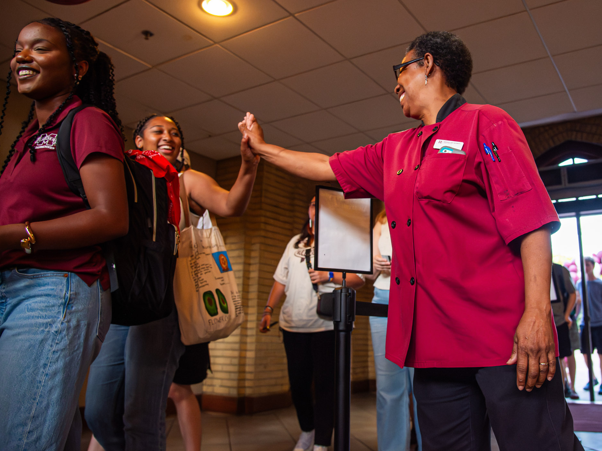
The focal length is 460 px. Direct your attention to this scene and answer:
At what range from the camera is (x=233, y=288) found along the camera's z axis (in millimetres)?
1999

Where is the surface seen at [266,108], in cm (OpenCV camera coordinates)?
(-38, -127, 498)

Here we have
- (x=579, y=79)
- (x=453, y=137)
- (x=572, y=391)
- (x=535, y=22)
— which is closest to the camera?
(x=453, y=137)

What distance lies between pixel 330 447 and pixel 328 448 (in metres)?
0.08

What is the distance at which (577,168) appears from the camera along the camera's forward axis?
604 centimetres

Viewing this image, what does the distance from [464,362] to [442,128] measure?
2.16ft

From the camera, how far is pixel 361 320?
779cm

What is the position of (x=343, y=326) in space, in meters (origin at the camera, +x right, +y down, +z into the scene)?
(0.15, 0.35, 1.59)

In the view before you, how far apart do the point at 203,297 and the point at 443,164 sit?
1106 mm

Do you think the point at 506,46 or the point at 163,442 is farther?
the point at 506,46

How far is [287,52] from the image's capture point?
154 inches

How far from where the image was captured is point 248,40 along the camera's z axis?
375cm

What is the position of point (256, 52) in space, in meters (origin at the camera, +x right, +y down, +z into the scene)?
(-0.38, -1.48, 3.92)

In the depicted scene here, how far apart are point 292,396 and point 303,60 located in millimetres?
2793

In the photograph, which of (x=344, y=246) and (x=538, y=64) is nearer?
(x=344, y=246)

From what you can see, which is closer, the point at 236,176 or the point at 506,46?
the point at 506,46

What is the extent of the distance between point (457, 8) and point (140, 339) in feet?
10.0

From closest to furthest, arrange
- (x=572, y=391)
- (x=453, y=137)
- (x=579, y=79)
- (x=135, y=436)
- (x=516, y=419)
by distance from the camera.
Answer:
1. (x=516, y=419)
2. (x=453, y=137)
3. (x=135, y=436)
4. (x=579, y=79)
5. (x=572, y=391)

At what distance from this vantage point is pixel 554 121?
5.78m

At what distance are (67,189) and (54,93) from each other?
320 mm

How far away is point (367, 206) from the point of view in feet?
6.21

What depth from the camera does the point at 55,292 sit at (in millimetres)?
1043

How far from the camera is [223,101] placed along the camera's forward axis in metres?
4.83
